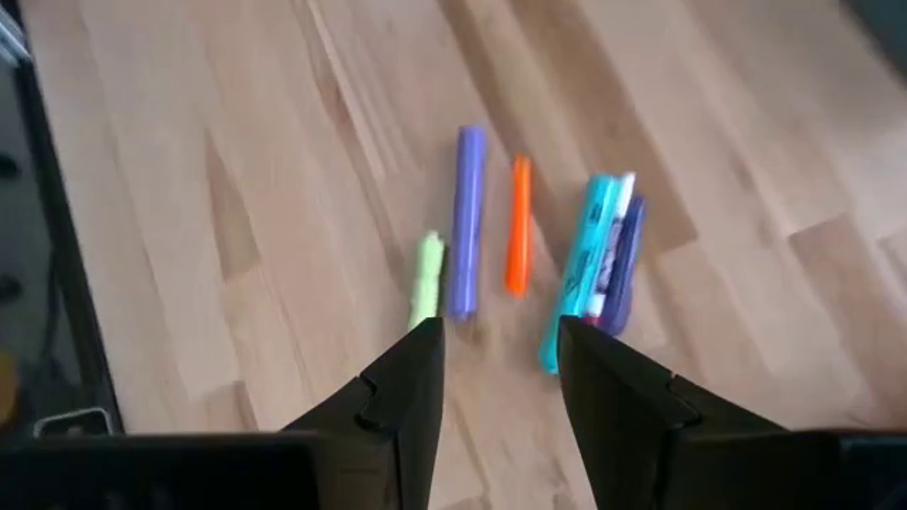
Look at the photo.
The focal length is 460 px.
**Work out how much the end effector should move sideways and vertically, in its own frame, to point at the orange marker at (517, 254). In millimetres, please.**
To center the orange marker at (517, 254) on the tool axis, the gripper moves 23 millimetres to the right and 43 millimetres down.

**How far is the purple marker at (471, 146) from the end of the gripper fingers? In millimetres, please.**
About 205 millimetres.

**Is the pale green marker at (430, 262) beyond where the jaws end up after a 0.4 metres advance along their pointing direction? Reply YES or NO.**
NO

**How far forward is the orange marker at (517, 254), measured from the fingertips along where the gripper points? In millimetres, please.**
172 millimetres along the approach axis.

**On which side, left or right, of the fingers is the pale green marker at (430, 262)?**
Pretty sure it's left.

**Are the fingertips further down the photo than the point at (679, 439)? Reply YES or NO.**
NO.

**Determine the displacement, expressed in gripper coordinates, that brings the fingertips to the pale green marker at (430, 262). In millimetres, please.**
Move the gripper 31 millimetres to the left, 49 millimetres down and 172 millimetres forward.

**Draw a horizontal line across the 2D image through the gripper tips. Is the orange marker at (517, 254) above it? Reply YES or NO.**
YES.

